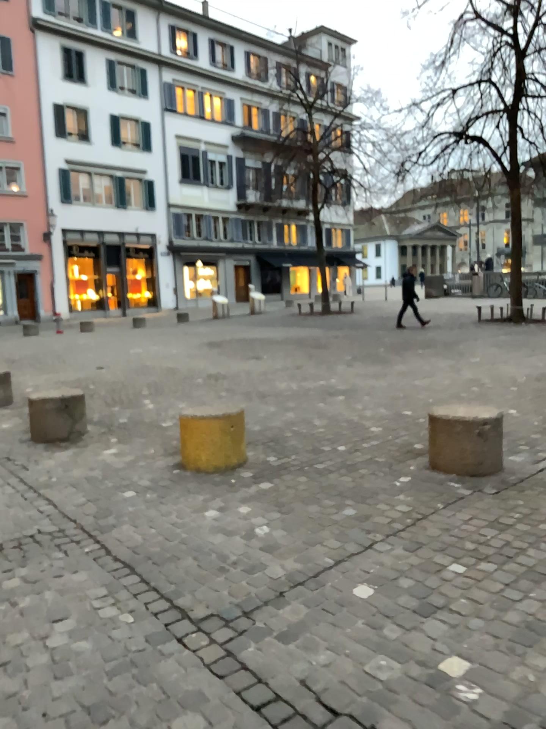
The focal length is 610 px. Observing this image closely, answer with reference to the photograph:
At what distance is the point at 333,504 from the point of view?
12.1 feet

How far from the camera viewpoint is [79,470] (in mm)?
4668

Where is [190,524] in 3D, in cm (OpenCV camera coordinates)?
(-47, 96, 350)

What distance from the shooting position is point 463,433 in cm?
403

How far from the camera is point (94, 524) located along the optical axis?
141 inches

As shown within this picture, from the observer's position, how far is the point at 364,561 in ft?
9.62

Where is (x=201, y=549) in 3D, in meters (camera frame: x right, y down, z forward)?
(-0.36, 1.00, 3.16)

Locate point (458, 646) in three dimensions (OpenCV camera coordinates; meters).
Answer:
(0.68, 1.06, 2.23)

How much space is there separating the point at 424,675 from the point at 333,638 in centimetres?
38

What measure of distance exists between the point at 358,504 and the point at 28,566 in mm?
1853

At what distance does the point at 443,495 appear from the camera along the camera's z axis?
3736mm

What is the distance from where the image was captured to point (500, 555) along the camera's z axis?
2912 mm

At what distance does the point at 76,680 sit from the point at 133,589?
66 cm

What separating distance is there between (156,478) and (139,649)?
2.05 meters

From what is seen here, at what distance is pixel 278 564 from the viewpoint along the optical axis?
2959 millimetres

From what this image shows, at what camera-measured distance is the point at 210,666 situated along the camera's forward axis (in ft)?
7.21
